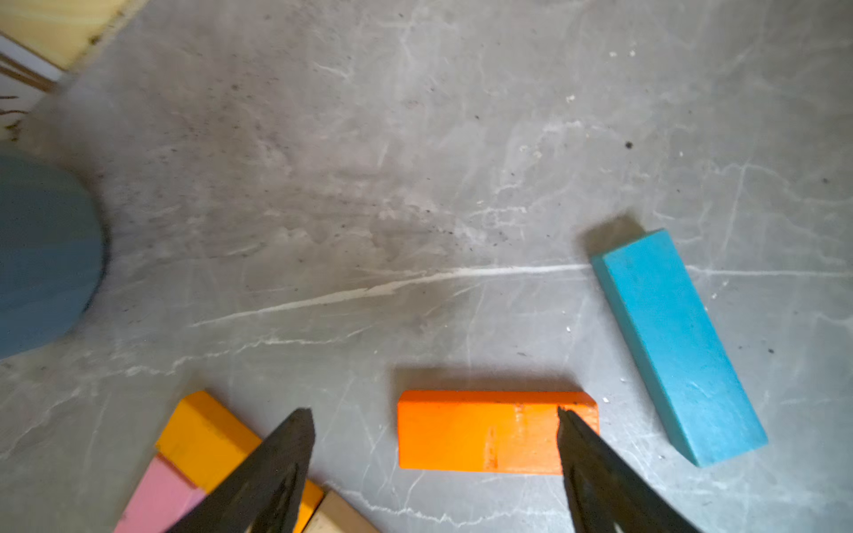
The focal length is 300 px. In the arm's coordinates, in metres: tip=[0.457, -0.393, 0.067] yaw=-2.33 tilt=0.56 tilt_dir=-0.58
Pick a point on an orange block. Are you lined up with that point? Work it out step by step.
Orange block: pixel (466, 431)
Spot straight below the gripper: (441, 373)
Offset right in the image: about 0.012 m
Offset up in the image: about -0.020 m
Image right, in the arm's axes = (cos(yaw), sin(yaw)) = (cos(-2.33), sin(-2.33)) = (-0.688, -0.725)
Image up, in the arm's axes = (-sin(yaw), cos(yaw)) = (0.725, -0.688)
Move = offset right * image right + offset up * image up = 0.012 * (-0.688, -0.725) + (-0.020) * (0.725, -0.688) = (-0.023, 0.005) m
Goal = tip + move = (0.457, -0.393) + (-0.023, 0.005) = (0.434, -0.388) m
Length of the move = sqrt((-0.023)^2 + 0.005^2) = 0.024 m
Lined up (within 0.02 m)? 0.024 >= 0.02, so no
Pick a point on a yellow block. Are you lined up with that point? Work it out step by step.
Yellow block: pixel (205, 441)
Spot straight below the gripper: (441, 373)
Offset right in the image: about -0.119 m
Offset up in the image: about -0.032 m
Image right, in the arm's axes = (cos(yaw), sin(yaw)) = (cos(-2.33), sin(-2.33)) = (-0.688, -0.725)
Image up, in the arm's axes = (-sin(yaw), cos(yaw)) = (0.725, -0.688)
Move = offset right * image right + offset up * image up = -0.119 * (-0.688, -0.725) + (-0.032) * (0.725, -0.688) = (0.059, 0.108) m
Goal = tip + move = (0.457, -0.393) + (0.059, 0.108) = (0.516, -0.285) m
Length of the move = sqrt(0.059^2 + 0.108^2) = 0.123 m
Lined up (within 0.02 m)? 0.123 >= 0.02, so no
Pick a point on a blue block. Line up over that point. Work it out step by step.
Blue block: pixel (706, 411)
Spot straight below the gripper: (441, 373)
Offset right in the image: about 0.113 m
Offset up in the image: about -0.009 m
Image right, in the arm's axes = (cos(yaw), sin(yaw)) = (cos(-2.33), sin(-2.33)) = (-0.688, -0.725)
Image up, in the arm's axes = (-sin(yaw), cos(yaw)) = (0.725, -0.688)
Move = offset right * image right + offset up * image up = 0.113 * (-0.688, -0.725) + (-0.009) * (0.725, -0.688) = (-0.084, -0.076) m
Goal = tip + move = (0.457, -0.393) + (-0.084, -0.076) = (0.373, -0.469) m
Length of the move = sqrt((-0.084)^2 + (-0.076)^2) = 0.113 m
Lined up to begin with (within 0.02 m)? 0.113 >= 0.02, so no
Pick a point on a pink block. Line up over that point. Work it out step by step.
Pink block: pixel (167, 496)
Spot straight below the gripper: (441, 373)
Offset right in the image: about -0.140 m
Offset up in the image: about -0.059 m
Image right, in the arm's axes = (cos(yaw), sin(yaw)) = (cos(-2.33), sin(-2.33)) = (-0.688, -0.725)
Image up, in the arm's axes = (-sin(yaw), cos(yaw)) = (0.725, -0.688)
Move = offset right * image right + offset up * image up = -0.140 * (-0.688, -0.725) + (-0.059) * (0.725, -0.688) = (0.054, 0.142) m
Goal = tip + move = (0.457, -0.393) + (0.054, 0.142) = (0.511, -0.251) m
Length of the move = sqrt(0.054^2 + 0.142^2) = 0.152 m
Lined up to begin with (within 0.02 m)? 0.152 >= 0.02, so no
